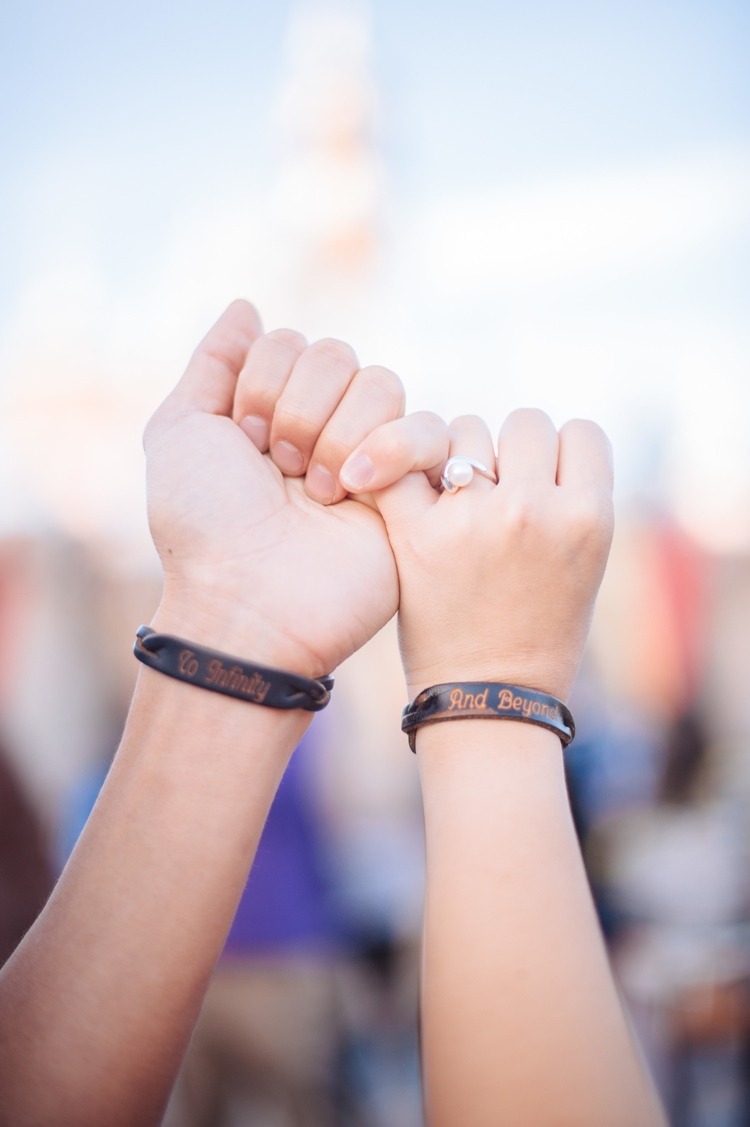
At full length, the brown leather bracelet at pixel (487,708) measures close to 0.05 m.
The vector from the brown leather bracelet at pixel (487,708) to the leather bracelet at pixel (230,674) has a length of 0.08 m.
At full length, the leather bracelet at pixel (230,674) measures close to 0.07 m.
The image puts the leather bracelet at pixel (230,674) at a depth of 0.25 m.
